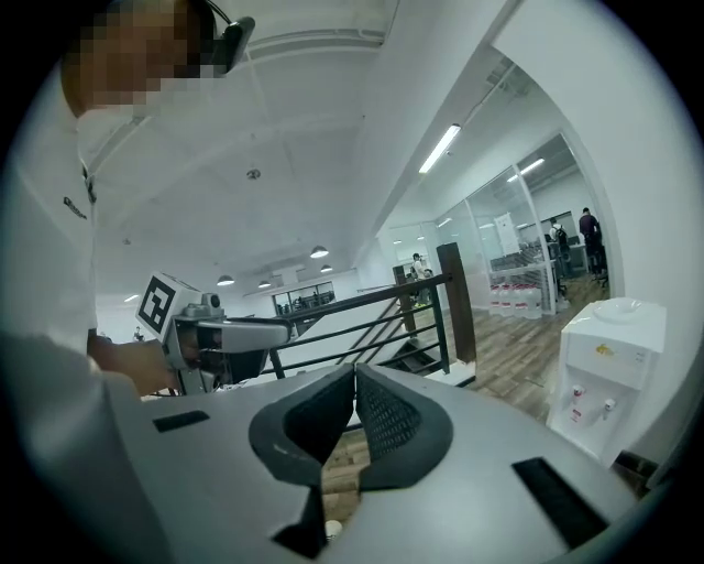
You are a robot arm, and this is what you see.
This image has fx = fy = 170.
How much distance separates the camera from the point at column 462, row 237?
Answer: About 312.1cm.
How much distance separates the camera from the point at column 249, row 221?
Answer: About 336.8cm.
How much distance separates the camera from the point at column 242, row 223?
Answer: About 332.3cm.
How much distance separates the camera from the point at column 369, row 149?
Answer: About 205.9cm.
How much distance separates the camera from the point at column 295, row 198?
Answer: About 324.3cm.
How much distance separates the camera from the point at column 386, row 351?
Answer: About 263.7cm.
